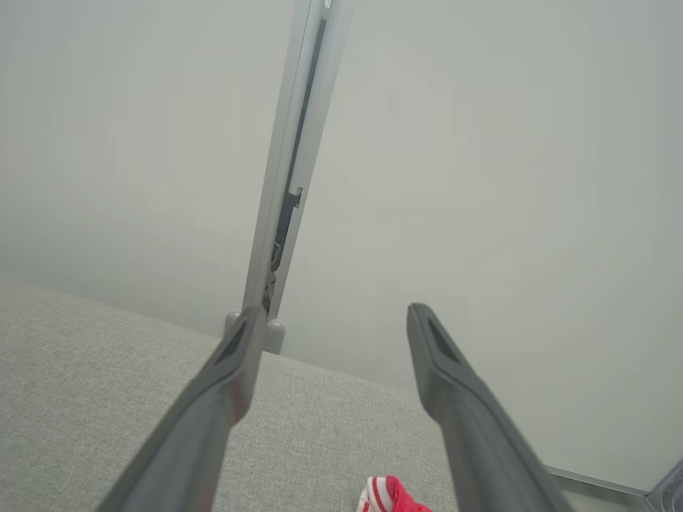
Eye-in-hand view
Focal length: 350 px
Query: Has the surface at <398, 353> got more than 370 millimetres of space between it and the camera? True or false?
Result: True
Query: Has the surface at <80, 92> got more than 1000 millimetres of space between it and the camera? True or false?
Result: False
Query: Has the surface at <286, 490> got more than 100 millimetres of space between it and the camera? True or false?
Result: True
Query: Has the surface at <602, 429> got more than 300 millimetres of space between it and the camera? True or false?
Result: True
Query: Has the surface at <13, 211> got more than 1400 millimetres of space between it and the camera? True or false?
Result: False
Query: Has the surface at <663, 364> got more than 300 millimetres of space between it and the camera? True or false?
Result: True
